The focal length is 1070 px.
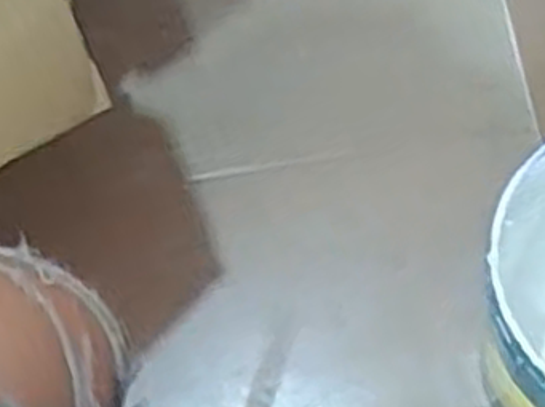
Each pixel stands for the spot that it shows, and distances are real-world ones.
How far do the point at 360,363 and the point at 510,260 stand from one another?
12.3 cm

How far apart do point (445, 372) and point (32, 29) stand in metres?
0.359

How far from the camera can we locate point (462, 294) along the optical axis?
28.09 inches

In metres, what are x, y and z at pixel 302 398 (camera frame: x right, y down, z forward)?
(0.021, 0.130, 0.728)

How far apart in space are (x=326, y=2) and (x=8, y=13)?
0.379 m

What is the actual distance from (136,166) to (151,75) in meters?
0.079

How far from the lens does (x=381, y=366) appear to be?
72.5cm

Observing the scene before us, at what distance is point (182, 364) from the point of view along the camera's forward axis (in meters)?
0.726

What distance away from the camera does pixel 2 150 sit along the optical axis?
21.41 inches

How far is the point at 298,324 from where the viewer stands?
0.726 m

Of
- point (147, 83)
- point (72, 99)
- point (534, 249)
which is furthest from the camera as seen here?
point (147, 83)

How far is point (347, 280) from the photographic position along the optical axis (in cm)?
72.4

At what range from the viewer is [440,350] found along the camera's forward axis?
2.359 feet

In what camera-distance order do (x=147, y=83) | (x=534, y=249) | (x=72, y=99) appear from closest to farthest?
(x=72, y=99)
(x=534, y=249)
(x=147, y=83)

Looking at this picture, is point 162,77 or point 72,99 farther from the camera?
point 162,77

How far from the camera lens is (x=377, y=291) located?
71.9cm

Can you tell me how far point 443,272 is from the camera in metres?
0.712

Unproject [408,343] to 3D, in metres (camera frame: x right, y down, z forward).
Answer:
(0.092, 0.095, 0.722)

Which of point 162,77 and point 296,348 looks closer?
point 296,348

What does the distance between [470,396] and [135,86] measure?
351 mm

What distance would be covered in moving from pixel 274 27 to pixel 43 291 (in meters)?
0.496

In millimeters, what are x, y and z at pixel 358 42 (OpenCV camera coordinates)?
(69, -129, 849)

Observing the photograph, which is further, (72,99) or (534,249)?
(534,249)
